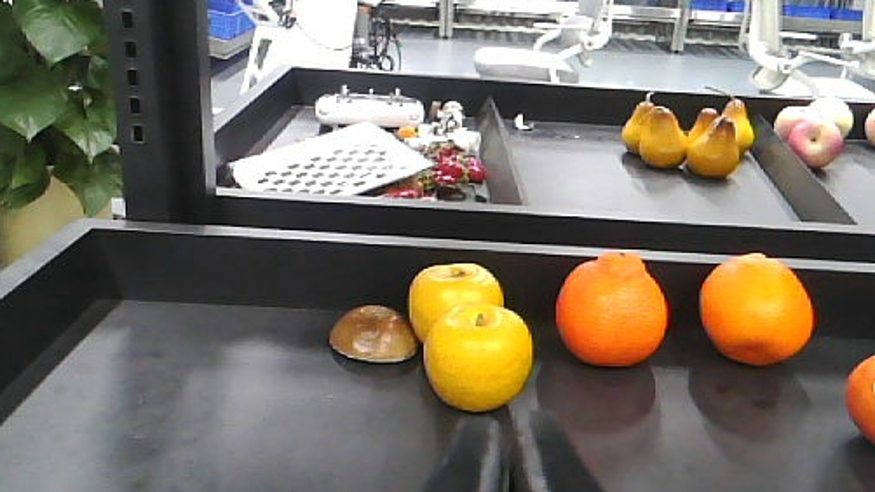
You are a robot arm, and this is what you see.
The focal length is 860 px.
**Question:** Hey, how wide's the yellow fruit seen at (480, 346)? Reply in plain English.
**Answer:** About 3.2 inches, judging by the image.

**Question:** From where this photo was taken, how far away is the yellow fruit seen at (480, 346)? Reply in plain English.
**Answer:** Its depth is about 24.9 inches.

